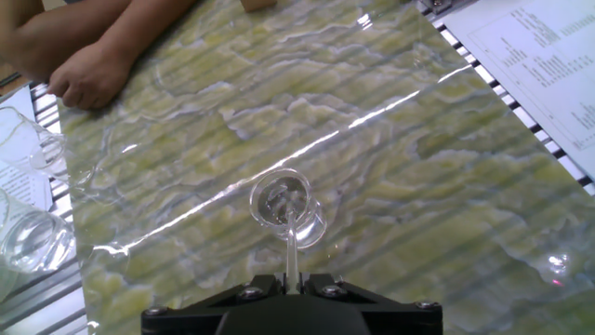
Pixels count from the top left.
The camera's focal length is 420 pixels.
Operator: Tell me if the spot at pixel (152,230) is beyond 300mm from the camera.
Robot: Yes
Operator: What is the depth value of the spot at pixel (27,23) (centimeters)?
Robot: 67.4cm
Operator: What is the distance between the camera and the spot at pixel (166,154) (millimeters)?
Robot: 637mm
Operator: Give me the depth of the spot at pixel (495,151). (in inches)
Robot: 19.7in
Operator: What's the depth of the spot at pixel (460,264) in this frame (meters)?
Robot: 0.455m
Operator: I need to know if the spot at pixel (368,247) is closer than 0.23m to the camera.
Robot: No
